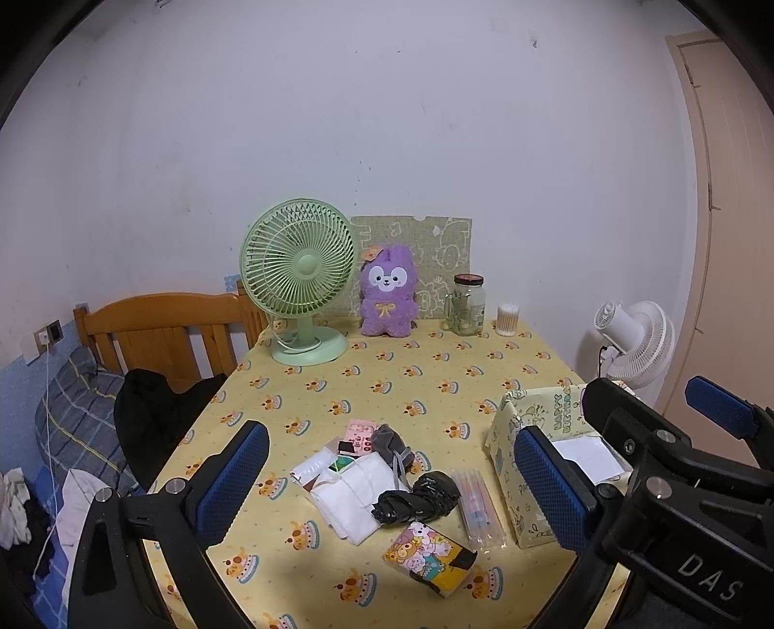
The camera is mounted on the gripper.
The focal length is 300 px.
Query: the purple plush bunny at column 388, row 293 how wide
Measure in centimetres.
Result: Approx. 13.0 cm.
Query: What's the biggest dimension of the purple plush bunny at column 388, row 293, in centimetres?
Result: Approx. 22.1 cm.
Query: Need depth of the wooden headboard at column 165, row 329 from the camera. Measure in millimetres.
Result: Approx. 769 mm.
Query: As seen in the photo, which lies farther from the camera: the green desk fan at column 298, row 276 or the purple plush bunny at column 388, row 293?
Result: The purple plush bunny.
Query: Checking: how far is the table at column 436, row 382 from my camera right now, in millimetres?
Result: Approx. 530 mm.
